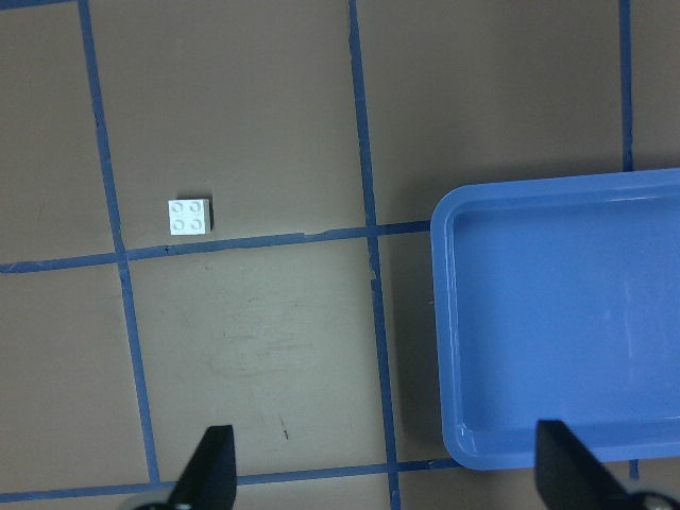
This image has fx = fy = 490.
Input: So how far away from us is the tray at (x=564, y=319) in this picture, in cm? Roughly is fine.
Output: 47
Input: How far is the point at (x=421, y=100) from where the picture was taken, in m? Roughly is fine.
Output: 0.45
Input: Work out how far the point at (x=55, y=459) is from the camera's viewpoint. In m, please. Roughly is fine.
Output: 0.50
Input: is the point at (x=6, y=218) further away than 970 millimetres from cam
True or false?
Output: false
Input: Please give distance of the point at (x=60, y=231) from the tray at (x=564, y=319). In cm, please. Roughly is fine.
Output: 49
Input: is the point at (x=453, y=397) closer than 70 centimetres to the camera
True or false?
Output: true
